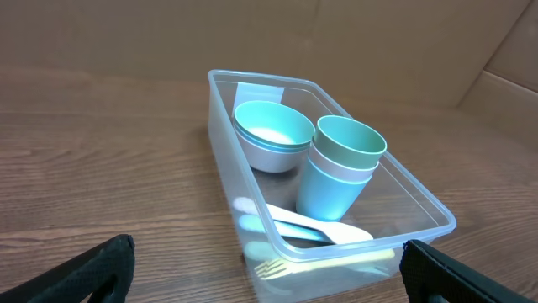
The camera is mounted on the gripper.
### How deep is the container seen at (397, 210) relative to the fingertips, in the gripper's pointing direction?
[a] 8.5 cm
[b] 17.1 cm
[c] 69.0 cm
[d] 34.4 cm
[b]

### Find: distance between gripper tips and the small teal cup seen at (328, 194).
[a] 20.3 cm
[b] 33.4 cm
[a]

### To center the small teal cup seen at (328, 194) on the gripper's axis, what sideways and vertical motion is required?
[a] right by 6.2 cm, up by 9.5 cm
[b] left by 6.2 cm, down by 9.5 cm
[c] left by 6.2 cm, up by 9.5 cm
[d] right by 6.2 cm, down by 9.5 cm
[d]

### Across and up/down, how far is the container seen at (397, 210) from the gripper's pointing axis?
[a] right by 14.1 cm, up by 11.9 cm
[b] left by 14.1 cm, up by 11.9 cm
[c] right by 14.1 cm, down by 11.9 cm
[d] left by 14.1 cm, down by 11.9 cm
[c]

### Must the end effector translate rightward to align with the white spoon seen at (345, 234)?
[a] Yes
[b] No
[a]

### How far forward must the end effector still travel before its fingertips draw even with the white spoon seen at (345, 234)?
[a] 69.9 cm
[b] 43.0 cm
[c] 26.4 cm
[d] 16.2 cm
[d]

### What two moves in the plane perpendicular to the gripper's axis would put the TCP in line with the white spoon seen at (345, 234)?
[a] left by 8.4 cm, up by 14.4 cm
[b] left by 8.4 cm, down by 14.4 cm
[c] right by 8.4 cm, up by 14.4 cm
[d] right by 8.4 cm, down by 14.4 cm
[d]

